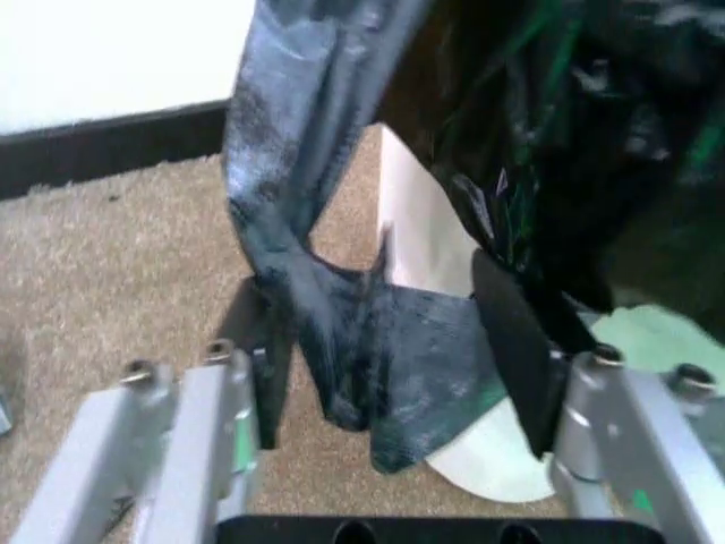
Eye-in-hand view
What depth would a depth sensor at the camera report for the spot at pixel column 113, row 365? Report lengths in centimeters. 30.5
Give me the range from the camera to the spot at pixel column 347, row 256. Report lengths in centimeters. 39.9
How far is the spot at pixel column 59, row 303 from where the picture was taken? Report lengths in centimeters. 32.8
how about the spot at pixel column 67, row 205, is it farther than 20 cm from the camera Yes.
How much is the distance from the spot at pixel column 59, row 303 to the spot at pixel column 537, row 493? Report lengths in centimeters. 41.7
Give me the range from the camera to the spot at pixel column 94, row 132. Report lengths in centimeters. 38.2
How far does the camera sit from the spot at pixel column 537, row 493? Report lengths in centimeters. 27.0
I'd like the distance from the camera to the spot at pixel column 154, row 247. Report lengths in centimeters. 37.0
